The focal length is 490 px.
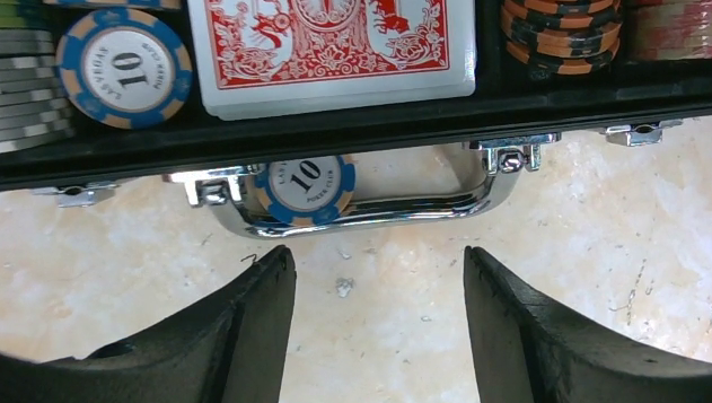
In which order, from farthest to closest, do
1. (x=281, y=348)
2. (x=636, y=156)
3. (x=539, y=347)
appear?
(x=636, y=156)
(x=281, y=348)
(x=539, y=347)

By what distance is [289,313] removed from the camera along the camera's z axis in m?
0.142

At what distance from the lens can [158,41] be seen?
0.551 feet

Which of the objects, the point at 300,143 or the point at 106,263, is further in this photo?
the point at 106,263

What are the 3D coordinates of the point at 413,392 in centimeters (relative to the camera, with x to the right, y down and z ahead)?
(2.7, 8.9, 22.6)

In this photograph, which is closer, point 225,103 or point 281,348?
point 281,348

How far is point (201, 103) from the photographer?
171mm

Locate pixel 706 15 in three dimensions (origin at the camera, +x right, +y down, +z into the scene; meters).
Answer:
(0.108, -0.057, 0.143)

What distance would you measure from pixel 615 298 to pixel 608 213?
4.1cm

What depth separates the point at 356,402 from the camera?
8.95 inches

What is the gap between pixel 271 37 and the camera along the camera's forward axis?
15.9 centimetres

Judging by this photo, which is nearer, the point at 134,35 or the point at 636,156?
the point at 134,35

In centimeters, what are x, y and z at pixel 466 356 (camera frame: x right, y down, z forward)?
(5.1, 7.1, 22.2)

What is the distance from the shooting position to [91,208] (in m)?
0.204

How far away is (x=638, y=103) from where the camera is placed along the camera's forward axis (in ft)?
0.524

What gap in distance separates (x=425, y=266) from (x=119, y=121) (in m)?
0.132

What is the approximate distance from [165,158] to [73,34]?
48 millimetres

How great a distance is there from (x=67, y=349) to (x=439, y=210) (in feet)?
0.571

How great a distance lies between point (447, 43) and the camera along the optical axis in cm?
16.0

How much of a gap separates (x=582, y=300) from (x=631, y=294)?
2.3 centimetres

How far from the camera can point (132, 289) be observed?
8.39 inches

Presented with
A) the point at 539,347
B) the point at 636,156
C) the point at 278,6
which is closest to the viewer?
the point at 539,347

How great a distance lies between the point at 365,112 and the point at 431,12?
40 millimetres
